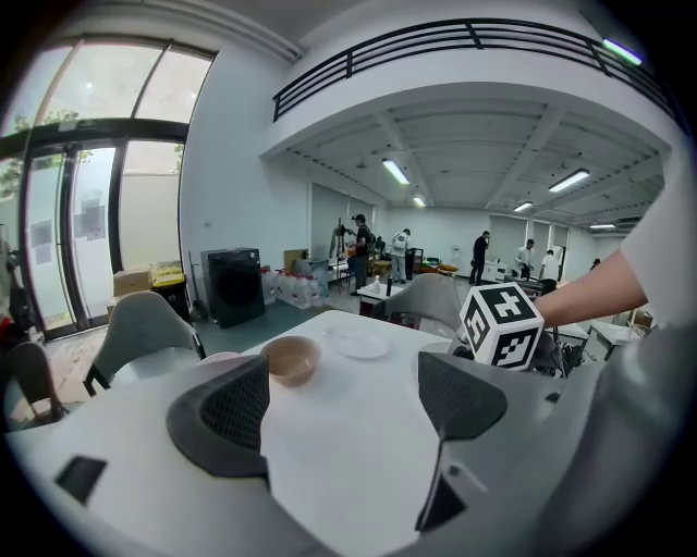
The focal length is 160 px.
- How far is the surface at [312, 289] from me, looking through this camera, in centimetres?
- about 305 cm
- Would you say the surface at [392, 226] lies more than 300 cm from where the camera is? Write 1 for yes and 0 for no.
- 1
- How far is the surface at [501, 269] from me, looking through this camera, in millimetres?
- about 5584 mm
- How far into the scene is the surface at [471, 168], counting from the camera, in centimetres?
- about 304 cm
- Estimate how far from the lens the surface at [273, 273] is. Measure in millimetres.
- about 3001 mm
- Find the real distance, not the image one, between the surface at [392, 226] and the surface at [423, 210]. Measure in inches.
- about 60 in
